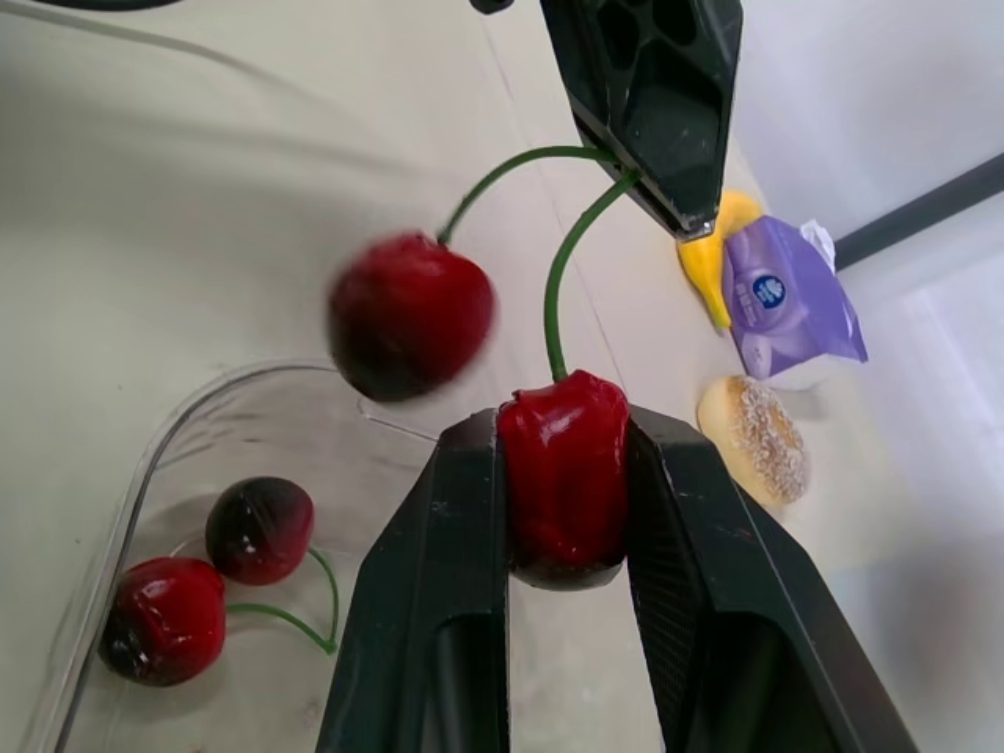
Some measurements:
- the red cherry seen at (413, 305) width across: 26 millimetres
- the thin green stem seen at (294, 620) to the red cherry seen at (413, 305) dist: 138 millimetres
